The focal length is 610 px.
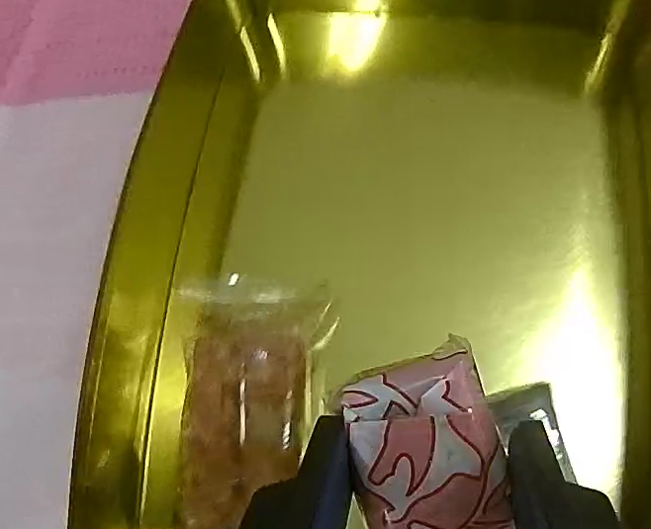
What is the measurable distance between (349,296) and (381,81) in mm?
91

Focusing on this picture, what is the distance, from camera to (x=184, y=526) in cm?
17.9

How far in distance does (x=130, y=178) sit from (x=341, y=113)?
3.57 inches

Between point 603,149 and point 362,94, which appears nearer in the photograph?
point 603,149

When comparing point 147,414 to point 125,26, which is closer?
point 147,414

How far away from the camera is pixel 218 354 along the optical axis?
0.194 m

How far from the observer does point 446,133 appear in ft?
0.742

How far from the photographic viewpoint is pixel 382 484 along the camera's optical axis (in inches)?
4.21

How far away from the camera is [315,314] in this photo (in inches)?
8.05

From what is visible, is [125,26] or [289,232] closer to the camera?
[289,232]

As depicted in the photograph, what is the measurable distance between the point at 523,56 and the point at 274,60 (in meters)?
0.105

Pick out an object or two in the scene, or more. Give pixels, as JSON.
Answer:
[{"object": "silvery packet", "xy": [539, 414]}]

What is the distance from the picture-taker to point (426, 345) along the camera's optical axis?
0.655 ft

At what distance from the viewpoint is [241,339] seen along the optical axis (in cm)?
19.6

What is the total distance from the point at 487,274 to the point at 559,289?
0.026 metres

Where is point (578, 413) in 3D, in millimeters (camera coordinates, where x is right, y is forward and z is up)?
(82, 183, -49)

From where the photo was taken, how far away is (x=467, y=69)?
0.235m

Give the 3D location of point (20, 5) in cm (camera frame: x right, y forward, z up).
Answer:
(-18.8, 30.8, 15.2)
